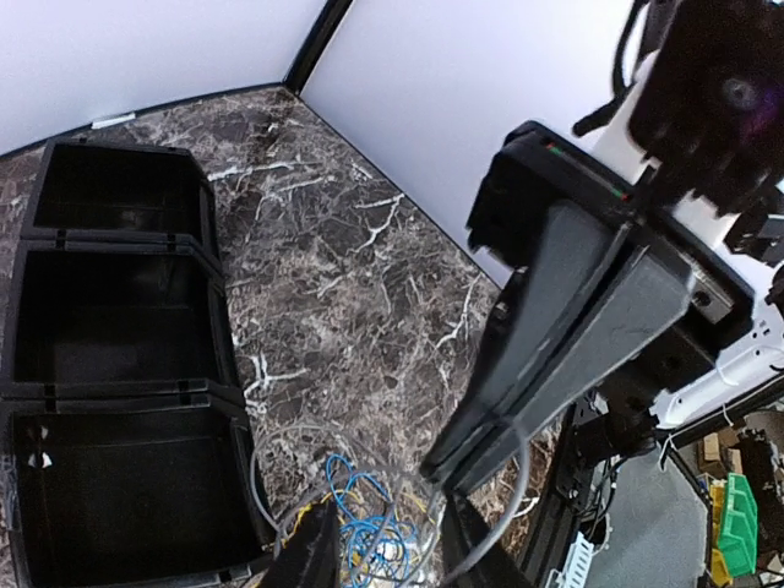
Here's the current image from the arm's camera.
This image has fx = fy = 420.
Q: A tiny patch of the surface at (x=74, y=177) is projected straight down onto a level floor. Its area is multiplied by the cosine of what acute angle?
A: 89°.
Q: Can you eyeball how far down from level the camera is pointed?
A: 42°.
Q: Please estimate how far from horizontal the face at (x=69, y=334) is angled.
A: 2°.
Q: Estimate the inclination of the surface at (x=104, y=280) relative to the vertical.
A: 0°.
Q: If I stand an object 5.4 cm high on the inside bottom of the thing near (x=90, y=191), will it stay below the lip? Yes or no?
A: Yes.
